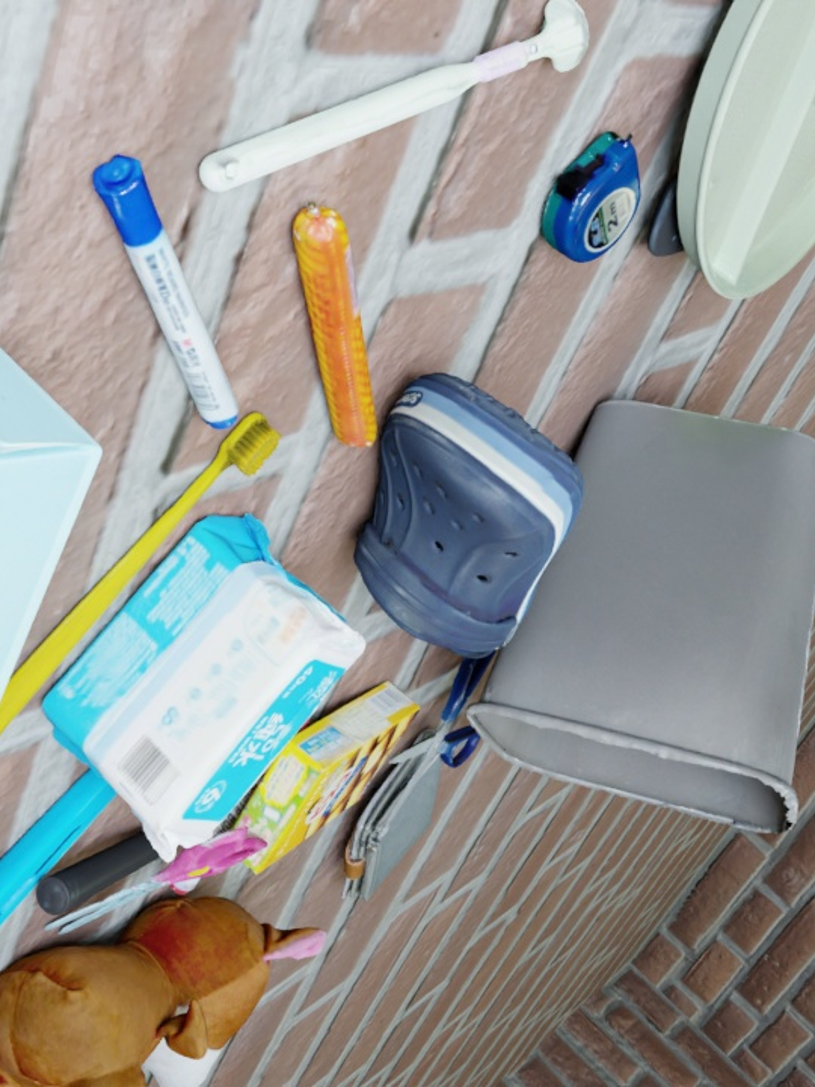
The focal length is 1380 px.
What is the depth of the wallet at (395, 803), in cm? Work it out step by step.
Opposite edges: (445, 730), (348, 894)
Real span across the line of sight: about 14.6 cm
Apparent span = sqrt((445 - 348)^2 + (894 - 730)^2) = 191 px
Distance = focal length * real span / apparent span = 1380 * 14.6 / 191 = 105.5 cm
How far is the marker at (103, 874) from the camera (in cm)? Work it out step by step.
Opposite edges: (38, 903), (153, 848)
Real span across the line of sight: about 6.9 cm
Apparent span = sqrt((153 - 38)^2 + (903 - 848)^2) = 127 px
Distance = focal length * real span / apparent span = 1380 * 6.9 / 127 = 75.0 cm
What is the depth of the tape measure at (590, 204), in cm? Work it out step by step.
Opposite edges: (630, 137), (561, 254)
Real span across the line of sight: about 6.5 cm
Apparent span = sqrt((630 - 561)^2 + (254 - 137)^2) = 136 px
Distance = focal length * real span / apparent span = 1380 * 6.5 / 136 = 66.0 cm
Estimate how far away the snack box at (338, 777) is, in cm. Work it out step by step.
Opposite edges: (248, 857), (418, 711)
Real span across the line of sight: about 14.1 cm
Apparent span = sqrt((418 - 248)^2 + (857 - 711)^2) = 224 px
Distance = focal length * real span / apparent span = 1380 * 14.1 / 224 = 86.9 cm
